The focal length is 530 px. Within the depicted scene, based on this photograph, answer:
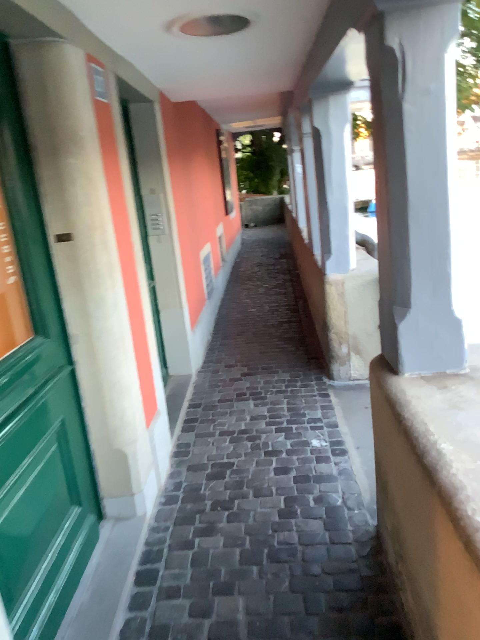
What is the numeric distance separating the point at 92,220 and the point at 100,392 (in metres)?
0.71

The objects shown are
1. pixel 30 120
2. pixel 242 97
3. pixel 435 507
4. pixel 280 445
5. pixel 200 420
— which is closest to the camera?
pixel 435 507

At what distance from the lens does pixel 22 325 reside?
2.24 metres

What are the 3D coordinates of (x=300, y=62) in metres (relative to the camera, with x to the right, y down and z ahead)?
(0.34, -1.41, 2.97)

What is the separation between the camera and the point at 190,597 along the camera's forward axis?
187 cm

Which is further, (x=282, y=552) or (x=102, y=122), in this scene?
(x=102, y=122)

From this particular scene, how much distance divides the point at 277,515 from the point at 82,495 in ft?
2.69

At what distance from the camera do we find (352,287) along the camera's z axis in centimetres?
358

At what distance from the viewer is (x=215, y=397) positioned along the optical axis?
3.60 metres

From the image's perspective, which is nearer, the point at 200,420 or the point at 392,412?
the point at 392,412

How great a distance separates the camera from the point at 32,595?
1.64 m

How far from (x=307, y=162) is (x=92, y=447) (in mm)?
2212

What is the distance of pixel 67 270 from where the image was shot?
6.74ft

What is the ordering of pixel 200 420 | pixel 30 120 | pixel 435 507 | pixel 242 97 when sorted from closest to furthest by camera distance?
pixel 435 507 < pixel 30 120 < pixel 200 420 < pixel 242 97

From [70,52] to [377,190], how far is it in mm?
1195

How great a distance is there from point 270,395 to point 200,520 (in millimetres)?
1367

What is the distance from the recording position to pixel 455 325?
1.68 m

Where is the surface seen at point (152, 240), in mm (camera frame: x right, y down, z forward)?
(-572, -483, 3508)

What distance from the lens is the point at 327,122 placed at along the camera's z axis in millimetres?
3270

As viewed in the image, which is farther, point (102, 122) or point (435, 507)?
point (102, 122)

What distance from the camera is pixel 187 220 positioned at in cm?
419

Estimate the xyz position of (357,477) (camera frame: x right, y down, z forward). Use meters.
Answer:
(0.56, 0.78, 2.52)

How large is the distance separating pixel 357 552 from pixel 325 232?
2067mm
